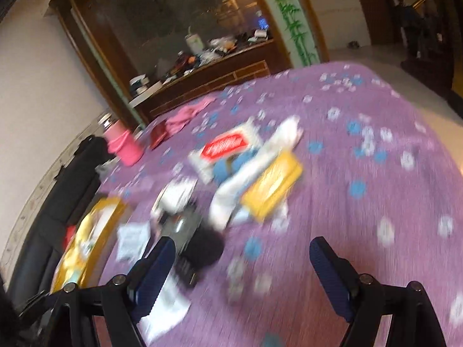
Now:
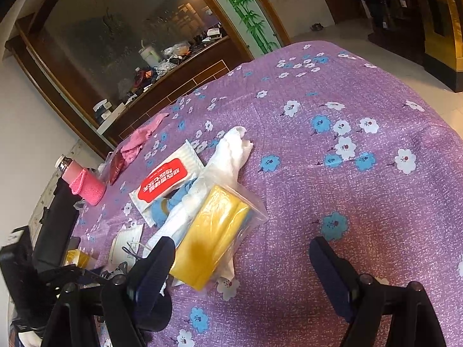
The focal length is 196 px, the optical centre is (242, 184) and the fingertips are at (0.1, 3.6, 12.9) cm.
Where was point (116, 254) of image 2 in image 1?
[163, 204]
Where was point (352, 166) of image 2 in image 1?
[371, 158]
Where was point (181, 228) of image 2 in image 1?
[249, 179]
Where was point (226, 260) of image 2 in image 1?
[282, 201]
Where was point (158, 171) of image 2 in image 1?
[222, 138]
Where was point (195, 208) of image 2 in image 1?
[263, 166]
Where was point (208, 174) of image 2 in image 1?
[272, 144]
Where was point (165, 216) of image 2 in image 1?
[227, 173]
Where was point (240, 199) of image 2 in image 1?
[297, 164]
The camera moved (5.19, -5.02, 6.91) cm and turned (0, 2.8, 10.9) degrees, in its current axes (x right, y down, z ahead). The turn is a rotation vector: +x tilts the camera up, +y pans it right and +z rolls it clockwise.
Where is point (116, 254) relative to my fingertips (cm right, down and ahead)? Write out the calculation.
In image 1: (163, 204)
Lens distortion: too large to triangulate
Depth ≈ 24.4 cm
Right of the camera ≈ -19.7 cm
Down from the camera ≈ 10.8 cm
Offset = (right, down, depth) - fingertips = (-19.7, 10.8, 24.4) - (0.1, 3.6, 12.9) = (-19.8, 7.2, 11.5) cm
Between the fingers? no
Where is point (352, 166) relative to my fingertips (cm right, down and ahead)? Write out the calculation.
In image 1: (371, 158)
Lens distortion: too large to triangulate
Depth ≈ 15.4 cm
Right of the camera ≈ 9.8 cm
Down from the camera ≈ -1.7 cm
Offset = (right, down, depth) - fingertips = (9.8, -1.7, 15.4) - (0.1, 3.6, 12.9) = (9.7, -5.3, 2.5) cm
Between the fingers? no
